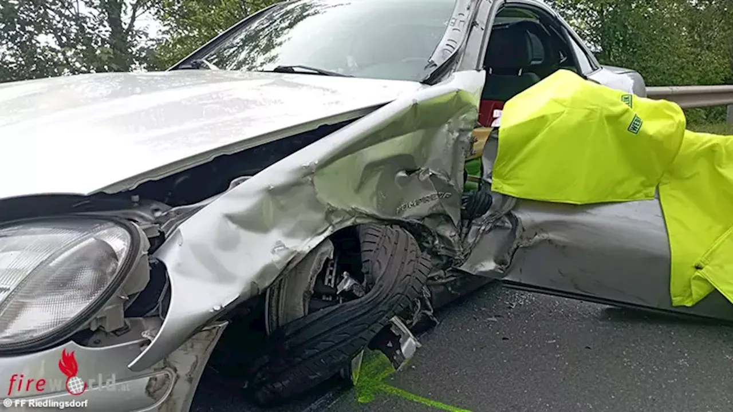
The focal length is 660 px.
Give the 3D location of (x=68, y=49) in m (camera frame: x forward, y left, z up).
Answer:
(8.76, 3.97, 2.08)

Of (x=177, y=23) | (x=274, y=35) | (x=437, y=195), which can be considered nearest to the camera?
(x=437, y=195)

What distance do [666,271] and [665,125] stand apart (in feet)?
1.86

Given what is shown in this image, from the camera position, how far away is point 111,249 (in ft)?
4.35

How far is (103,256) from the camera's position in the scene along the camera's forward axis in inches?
51.7

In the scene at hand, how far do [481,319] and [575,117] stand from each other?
1052 millimetres

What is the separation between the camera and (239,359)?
1782mm

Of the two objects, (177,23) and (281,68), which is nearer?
(281,68)

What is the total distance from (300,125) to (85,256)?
664 millimetres

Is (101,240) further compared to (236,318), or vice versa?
(236,318)

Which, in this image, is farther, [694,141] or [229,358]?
[694,141]

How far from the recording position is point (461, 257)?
7.72 ft

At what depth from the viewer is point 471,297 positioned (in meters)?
3.26

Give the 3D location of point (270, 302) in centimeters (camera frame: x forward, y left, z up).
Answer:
(169, 25, -25)

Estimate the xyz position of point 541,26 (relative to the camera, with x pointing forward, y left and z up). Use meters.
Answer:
(4.08, -1.09, 1.12)

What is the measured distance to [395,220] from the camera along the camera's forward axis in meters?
1.92

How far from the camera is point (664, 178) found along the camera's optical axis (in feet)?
8.61

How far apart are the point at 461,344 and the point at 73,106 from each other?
1.74m

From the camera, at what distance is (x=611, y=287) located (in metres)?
2.54

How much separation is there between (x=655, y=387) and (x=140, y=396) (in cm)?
186

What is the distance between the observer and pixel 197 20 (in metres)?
7.82

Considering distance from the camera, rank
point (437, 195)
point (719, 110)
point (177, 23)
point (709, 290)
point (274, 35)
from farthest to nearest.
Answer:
1. point (719, 110)
2. point (177, 23)
3. point (274, 35)
4. point (709, 290)
5. point (437, 195)

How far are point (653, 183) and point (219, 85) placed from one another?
1702 mm
